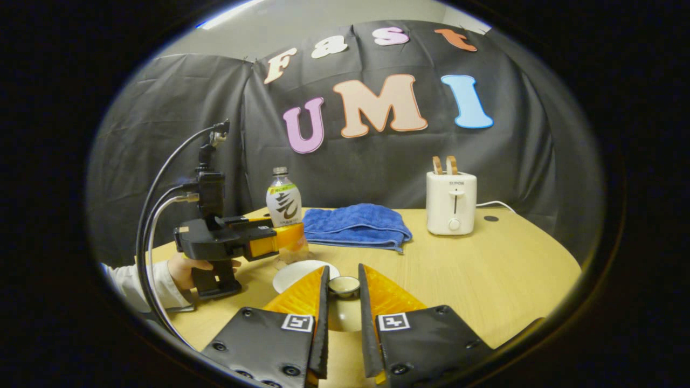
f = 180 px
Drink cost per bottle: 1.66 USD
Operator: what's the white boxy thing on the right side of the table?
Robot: It's a toaster.
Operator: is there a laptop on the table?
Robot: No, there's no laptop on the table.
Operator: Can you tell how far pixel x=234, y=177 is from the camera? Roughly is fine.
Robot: 95 centimetres.
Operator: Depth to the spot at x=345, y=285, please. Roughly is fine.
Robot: 11 centimetres.
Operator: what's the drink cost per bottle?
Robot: 1.66 USD
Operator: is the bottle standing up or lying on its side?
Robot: standing upright
